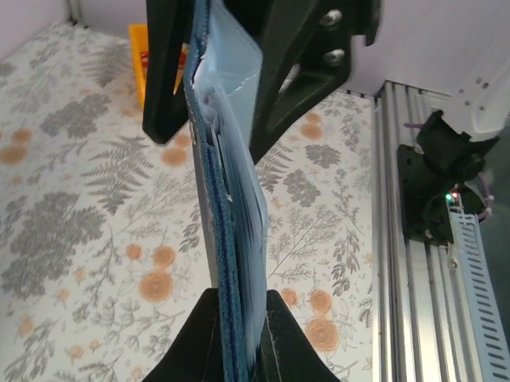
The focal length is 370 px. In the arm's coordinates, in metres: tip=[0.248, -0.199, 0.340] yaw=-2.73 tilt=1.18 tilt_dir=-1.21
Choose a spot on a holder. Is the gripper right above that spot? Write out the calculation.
Holder: pixel (231, 185)
Going straight down, the gripper lands at: (242, 309)
Offset right in the picture ≈ -0.006 m
Offset up in the picture ≈ 0.013 m
Picture right, in the arm's axes = (cos(yaw), sin(yaw)) = (cos(-2.73), sin(-2.73)) = (-0.916, -0.400)
Picture up, in the arm's axes = (-sin(yaw), cos(yaw)) = (0.400, -0.916)
Move = offset right × picture right + offset up × picture up = -0.006 × (-0.916, -0.400) + 0.013 × (0.400, -0.916) = (0.011, -0.010) m
Target = tip + move = (0.248, -0.199) + (0.011, -0.010) = (0.259, -0.209) m
Length of the move = √(0.011² + (-0.010)²) = 0.015 m
Lined up (within 0.02 m)? 0.015 < 0.02, so yes
